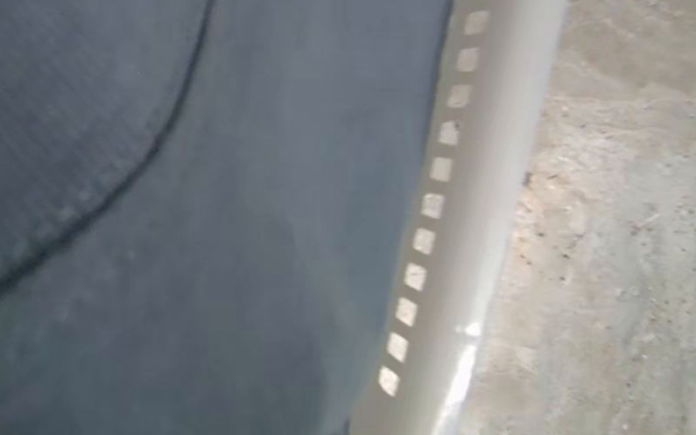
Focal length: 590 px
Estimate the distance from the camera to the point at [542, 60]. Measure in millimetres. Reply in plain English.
The camera is separated from the point at [542, 60] by 175 mm.
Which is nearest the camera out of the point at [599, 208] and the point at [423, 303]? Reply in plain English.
In the depth comparison of the point at [599, 208] and the point at [423, 303], the closer one is the point at [423, 303].
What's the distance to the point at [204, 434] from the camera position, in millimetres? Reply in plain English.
Measured from the camera, the point at [204, 434] is 72 mm away.
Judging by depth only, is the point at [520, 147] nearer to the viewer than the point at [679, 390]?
Yes
